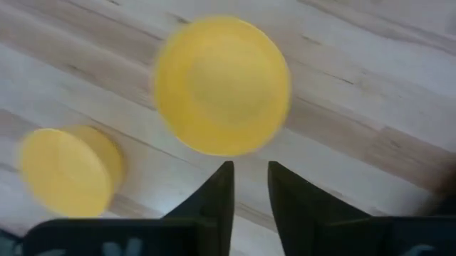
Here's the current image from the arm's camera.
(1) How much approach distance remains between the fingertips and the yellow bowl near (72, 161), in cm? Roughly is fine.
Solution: 17
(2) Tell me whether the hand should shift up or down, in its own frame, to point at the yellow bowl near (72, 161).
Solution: down
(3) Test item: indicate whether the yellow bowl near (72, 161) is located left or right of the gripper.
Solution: left
